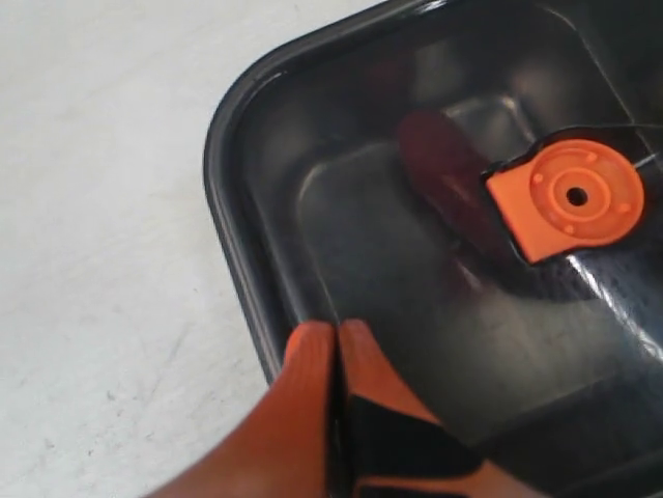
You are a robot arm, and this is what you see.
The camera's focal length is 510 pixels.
(1) Now determine: pixel x=327, y=385 or pixel x=208, y=390, which is farther from the camera?
Solution: Pixel x=208, y=390.
(2) Would you say pixel x=48, y=93 or pixel x=55, y=466 is farther from the camera?
Solution: Pixel x=48, y=93.
(3) What is the distance between the camera and pixel x=476, y=281? Report lengths in centimeters. Roughly is fine.
Solution: About 19 centimeters.
(4) camera to pixel x=601, y=310 distance pls
Report lengths in centimeters. Roughly is fine.
Solution: About 19 centimeters.
(5) How much distance separates the camera from pixel x=179, y=119? Report lengths in centimeters. Roughly is fine.
Solution: About 22 centimeters.
